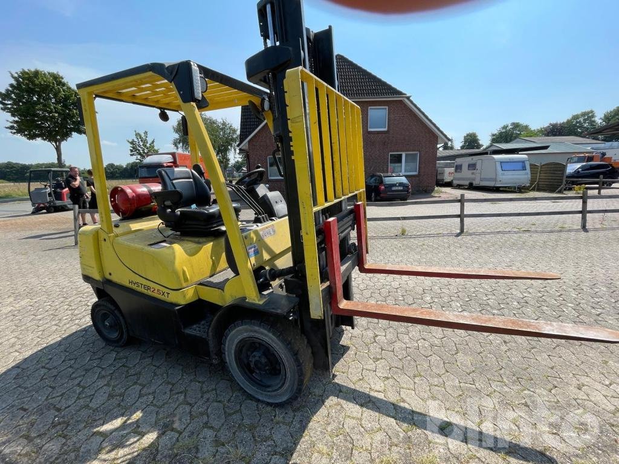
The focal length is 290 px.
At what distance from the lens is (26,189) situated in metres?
31.4

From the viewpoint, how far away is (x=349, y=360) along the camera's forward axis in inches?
117

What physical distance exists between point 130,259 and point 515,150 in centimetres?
4400

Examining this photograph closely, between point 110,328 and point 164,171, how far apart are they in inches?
76.6

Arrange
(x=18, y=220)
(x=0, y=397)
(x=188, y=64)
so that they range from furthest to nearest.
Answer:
(x=18, y=220)
(x=0, y=397)
(x=188, y=64)

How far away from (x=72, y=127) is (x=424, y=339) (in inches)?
1445

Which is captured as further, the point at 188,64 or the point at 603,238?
the point at 603,238

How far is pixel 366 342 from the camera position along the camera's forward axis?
3264 millimetres

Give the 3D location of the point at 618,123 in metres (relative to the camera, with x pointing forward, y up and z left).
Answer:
(17.00, 6.34, -18.04)

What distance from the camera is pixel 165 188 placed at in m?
3.16

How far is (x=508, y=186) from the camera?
843 inches

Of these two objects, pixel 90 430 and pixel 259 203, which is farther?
pixel 259 203

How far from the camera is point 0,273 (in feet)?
20.5

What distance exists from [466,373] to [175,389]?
270 cm

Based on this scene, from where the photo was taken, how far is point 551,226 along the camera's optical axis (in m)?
8.63

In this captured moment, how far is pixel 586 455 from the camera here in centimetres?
190

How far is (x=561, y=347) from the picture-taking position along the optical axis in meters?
3.01

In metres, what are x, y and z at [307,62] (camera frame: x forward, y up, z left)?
(2.23, 1.30, 0.02)

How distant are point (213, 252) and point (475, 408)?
2.68 metres

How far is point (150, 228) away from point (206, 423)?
2160 millimetres

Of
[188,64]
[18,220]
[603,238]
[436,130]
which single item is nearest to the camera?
[188,64]

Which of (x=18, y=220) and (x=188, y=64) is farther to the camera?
(x=18, y=220)

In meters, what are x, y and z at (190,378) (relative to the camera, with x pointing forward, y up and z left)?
(2.82, -1.42, 1.16)
